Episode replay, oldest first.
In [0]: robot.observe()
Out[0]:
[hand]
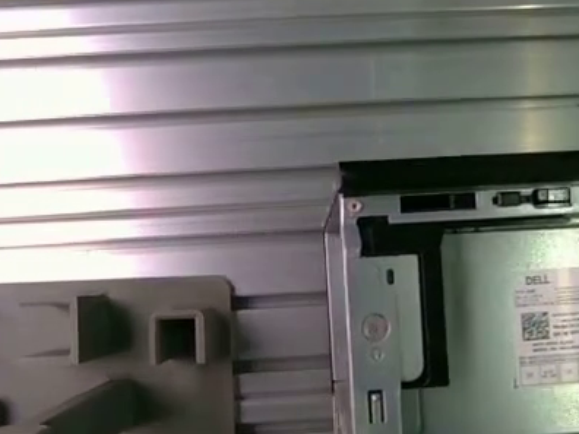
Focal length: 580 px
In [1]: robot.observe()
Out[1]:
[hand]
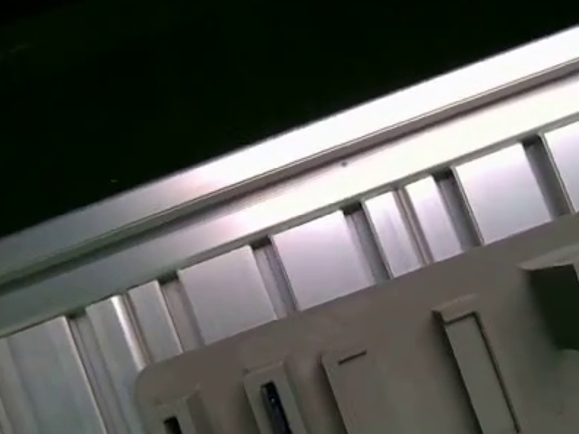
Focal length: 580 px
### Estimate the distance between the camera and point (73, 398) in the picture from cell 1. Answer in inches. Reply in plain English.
From the lens, point (73, 398) in the picture from cell 1 is about 8.9 in away.

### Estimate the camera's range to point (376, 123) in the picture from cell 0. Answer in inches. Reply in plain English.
Point (376, 123) in the picture from cell 0 is at a depth of 14.7 in.

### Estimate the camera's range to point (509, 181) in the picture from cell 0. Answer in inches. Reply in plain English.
The camera's distance to point (509, 181) in the picture from cell 0 comes out to 7.8 in.

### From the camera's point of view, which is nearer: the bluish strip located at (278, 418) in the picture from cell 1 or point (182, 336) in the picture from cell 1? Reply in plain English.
Comparing the bluish strip located at (278, 418) in the picture from cell 1 and point (182, 336) in the picture from cell 1, the smaller distance from the camera belongs to the bluish strip located at (278, 418) in the picture from cell 1.

